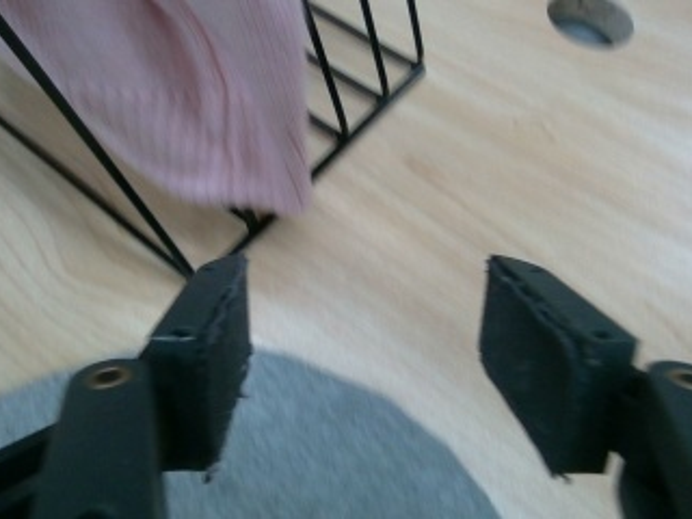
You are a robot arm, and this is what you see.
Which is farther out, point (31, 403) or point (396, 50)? Point (396, 50)
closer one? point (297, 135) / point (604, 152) Point (297, 135)
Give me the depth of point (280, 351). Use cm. Approx. 17.2 centimeters
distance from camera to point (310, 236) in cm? Approx. 19.4 centimeters
